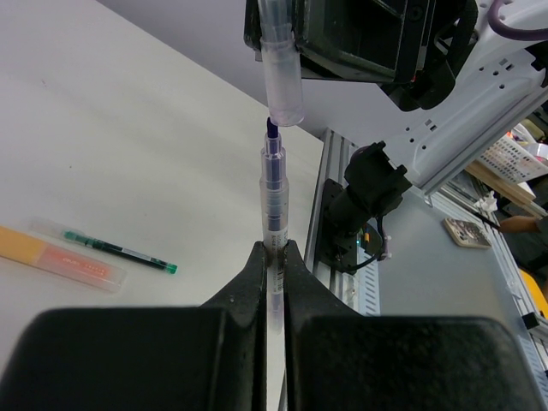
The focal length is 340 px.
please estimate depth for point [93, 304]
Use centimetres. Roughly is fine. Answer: 30 centimetres.
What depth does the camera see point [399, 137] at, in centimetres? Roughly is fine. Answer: 46 centimetres.
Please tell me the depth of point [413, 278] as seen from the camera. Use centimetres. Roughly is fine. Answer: 58 centimetres.
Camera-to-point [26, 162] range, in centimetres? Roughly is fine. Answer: 36 centimetres.
